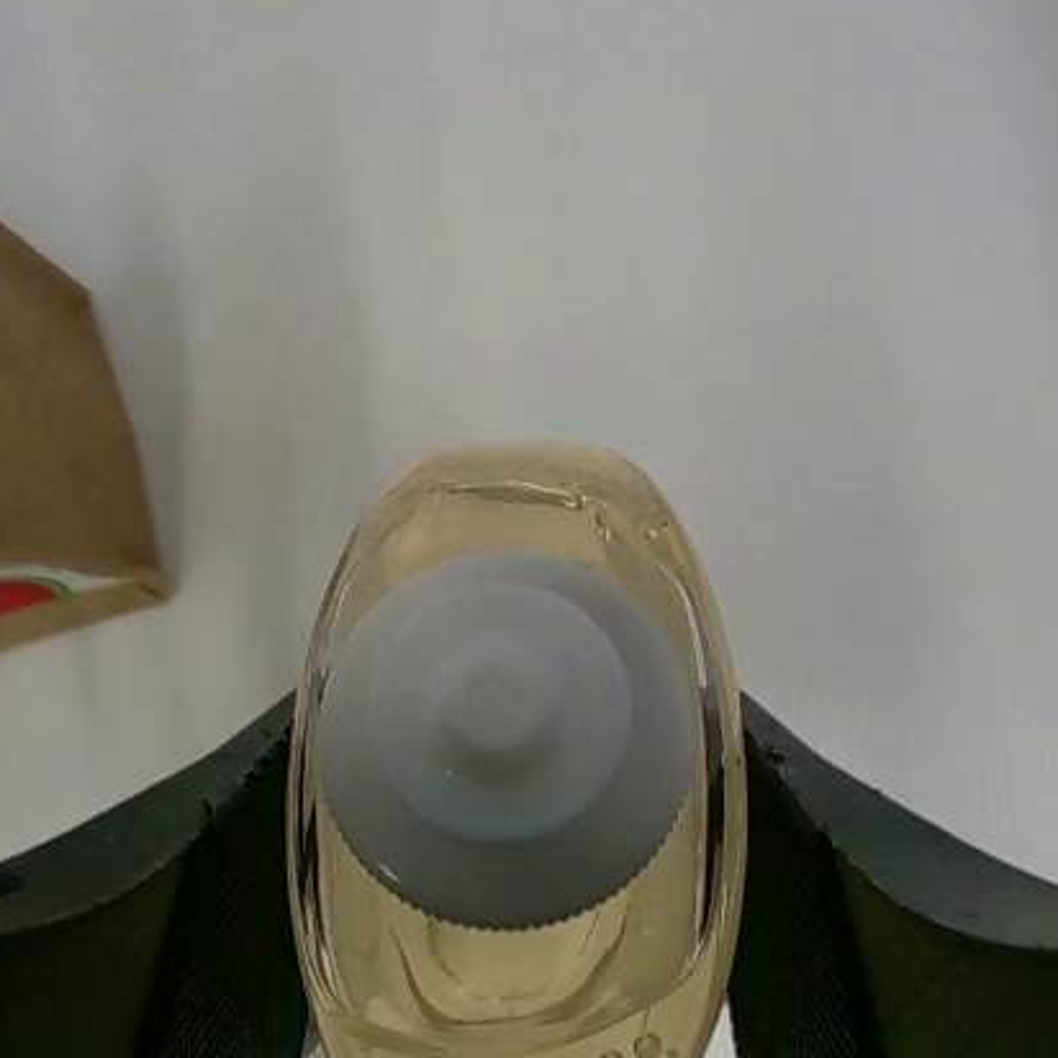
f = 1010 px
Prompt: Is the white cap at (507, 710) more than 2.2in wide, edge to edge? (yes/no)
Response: no

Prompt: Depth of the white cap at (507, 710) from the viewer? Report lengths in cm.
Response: 9cm

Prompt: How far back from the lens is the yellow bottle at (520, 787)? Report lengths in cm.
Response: 9cm

